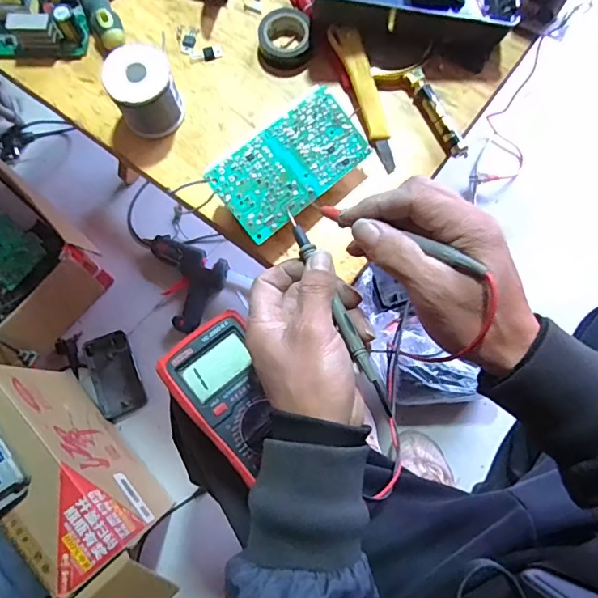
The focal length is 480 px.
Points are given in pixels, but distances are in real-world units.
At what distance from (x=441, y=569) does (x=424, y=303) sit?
0.957 ft

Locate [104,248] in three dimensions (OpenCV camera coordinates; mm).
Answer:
(-391, -103, 964)

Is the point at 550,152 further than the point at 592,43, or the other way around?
the point at 550,152

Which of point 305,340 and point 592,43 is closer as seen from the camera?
point 305,340

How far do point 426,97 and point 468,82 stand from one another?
5.0 centimetres

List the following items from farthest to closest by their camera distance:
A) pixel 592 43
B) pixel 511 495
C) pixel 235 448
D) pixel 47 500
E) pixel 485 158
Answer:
1. pixel 592 43
2. pixel 485 158
3. pixel 47 500
4. pixel 511 495
5. pixel 235 448

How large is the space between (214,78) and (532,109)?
49.91 inches

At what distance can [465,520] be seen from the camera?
469mm

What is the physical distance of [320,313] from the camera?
0.311 meters

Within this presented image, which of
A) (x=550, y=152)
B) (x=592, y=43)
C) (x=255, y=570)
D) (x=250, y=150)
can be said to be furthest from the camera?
(x=550, y=152)

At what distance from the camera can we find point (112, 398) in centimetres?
89.9

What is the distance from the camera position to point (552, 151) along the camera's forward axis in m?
1.391

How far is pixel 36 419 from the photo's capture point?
0.641 meters

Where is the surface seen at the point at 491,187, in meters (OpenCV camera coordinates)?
(0.390, -0.226, 0.977)

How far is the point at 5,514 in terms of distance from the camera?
0.607 meters

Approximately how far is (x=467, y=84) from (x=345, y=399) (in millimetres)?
312

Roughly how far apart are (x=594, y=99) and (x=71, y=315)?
4.588 ft

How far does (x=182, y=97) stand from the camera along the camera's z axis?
42.6 cm

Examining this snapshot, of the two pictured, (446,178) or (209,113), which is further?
(446,178)

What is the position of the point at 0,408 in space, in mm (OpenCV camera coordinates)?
(-388, 142, 618)

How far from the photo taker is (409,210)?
0.297 meters

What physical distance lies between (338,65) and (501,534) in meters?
0.450

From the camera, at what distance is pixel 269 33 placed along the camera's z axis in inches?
17.16
